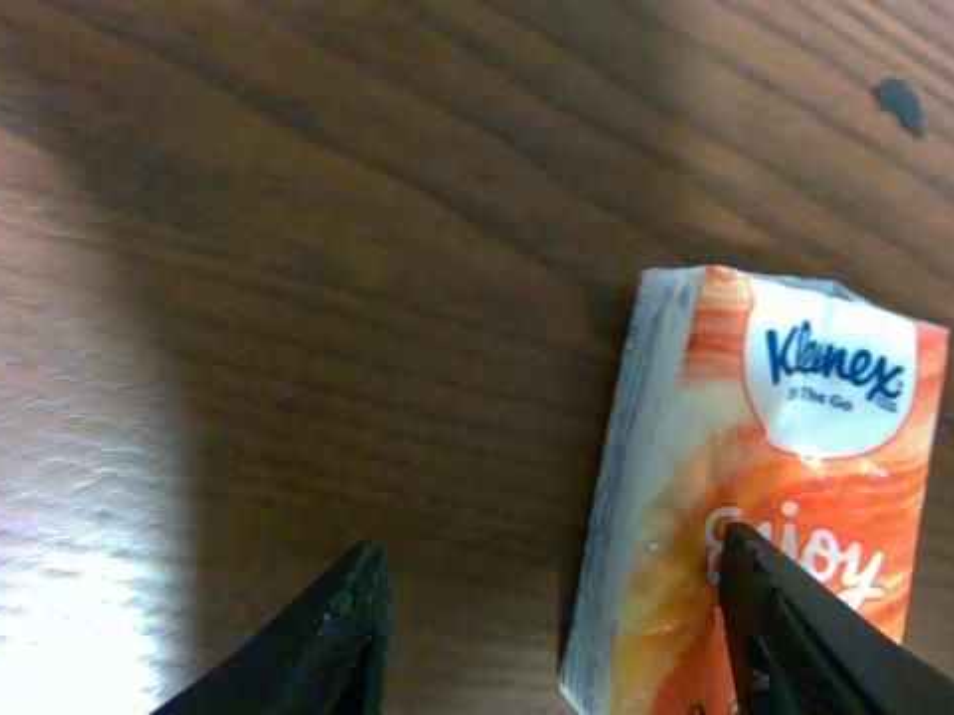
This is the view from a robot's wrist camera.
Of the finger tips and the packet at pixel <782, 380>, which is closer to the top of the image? The packet at pixel <782, 380>.
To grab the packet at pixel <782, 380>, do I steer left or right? Right.
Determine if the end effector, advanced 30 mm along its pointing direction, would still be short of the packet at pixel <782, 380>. No.
